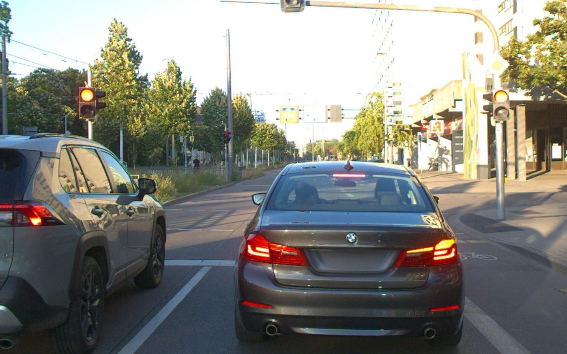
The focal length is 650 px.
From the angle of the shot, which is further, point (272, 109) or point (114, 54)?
point (272, 109)

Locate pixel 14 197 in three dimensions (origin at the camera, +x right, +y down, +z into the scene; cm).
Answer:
(-177, 13, 441)

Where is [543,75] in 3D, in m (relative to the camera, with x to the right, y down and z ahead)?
(12.69, -4.74, 31.33)

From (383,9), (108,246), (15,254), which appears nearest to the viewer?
(15,254)

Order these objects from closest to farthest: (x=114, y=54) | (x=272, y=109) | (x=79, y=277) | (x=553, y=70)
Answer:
1. (x=79, y=277)
2. (x=114, y=54)
3. (x=553, y=70)
4. (x=272, y=109)

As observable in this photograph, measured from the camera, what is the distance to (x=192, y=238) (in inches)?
495

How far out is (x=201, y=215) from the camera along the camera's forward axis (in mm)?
17346

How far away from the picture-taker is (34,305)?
4.30 metres

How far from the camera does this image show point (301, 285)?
4.58 meters

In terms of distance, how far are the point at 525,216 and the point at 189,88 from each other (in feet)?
73.0

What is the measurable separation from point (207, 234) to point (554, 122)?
40212 mm

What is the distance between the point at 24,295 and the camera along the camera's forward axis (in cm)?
433

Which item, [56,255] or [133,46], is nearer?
[56,255]

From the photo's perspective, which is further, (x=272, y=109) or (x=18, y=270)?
(x=272, y=109)

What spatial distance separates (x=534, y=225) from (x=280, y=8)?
7.86m

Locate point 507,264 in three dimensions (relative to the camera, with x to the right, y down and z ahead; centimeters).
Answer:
(333, 124, 965)

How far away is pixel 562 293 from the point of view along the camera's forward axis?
752 centimetres

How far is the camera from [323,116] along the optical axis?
245 ft

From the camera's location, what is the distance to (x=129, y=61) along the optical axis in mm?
25694

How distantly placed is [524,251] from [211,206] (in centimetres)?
1134

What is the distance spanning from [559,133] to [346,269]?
4697 centimetres

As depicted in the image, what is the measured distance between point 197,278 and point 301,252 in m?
4.14

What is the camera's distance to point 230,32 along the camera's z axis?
4486 cm
